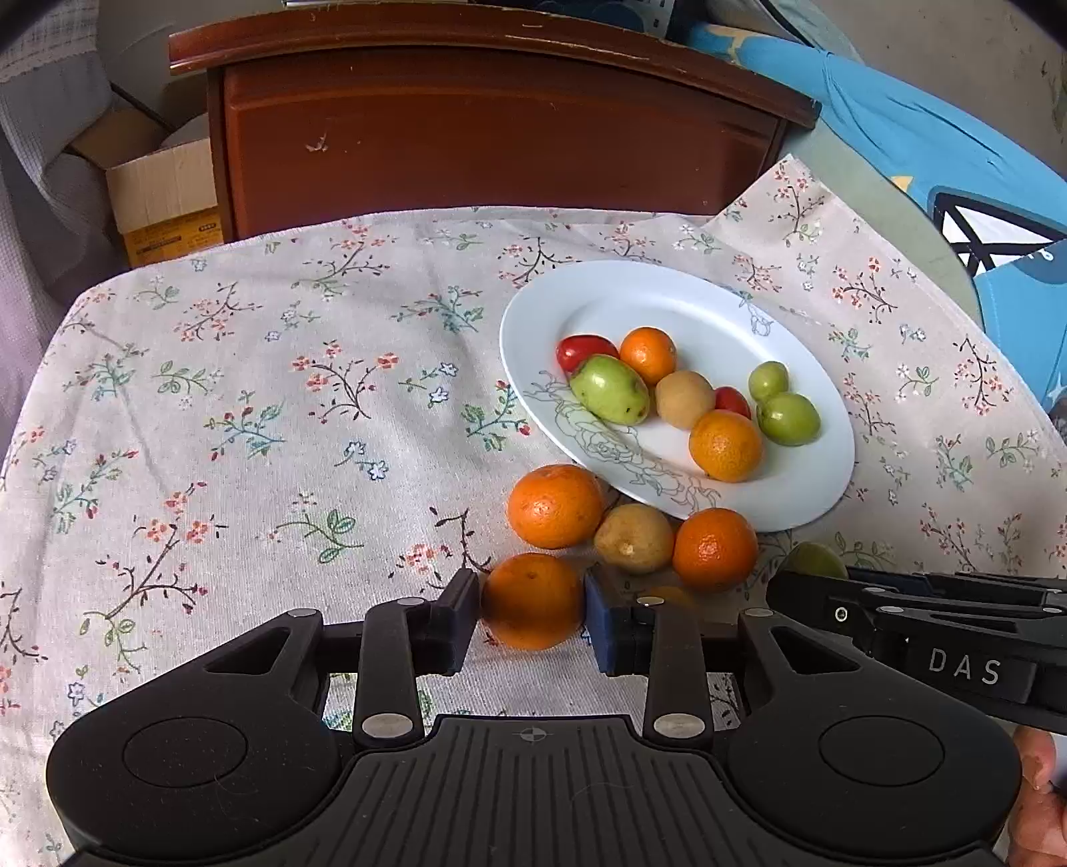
Prompt: I'd like to know the width of the tan fruit.
Options: 4.4cm | 6.9cm | 2.8cm | 10.9cm
Response: 2.8cm

Prompt: Hey, which is nearer the camera, the white plate or the dark wooden cabinet?
Options: the dark wooden cabinet | the white plate
Response: the white plate

Prompt: Estimate depth: the tan fruit.
Options: 80.8cm | 17.1cm | 37.2cm | 7.9cm
Response: 17.1cm

Prompt: Need depth of the cardboard box from the camera.
Options: 71.5cm | 46.8cm | 20.1cm | 30.7cm
Response: 30.7cm

Prompt: The tan fruit at (x=634, y=537) to the white plate at (x=793, y=506), how far?
Options: 4.8cm | 9.0cm | 2.5cm | 17.2cm
Response: 9.0cm

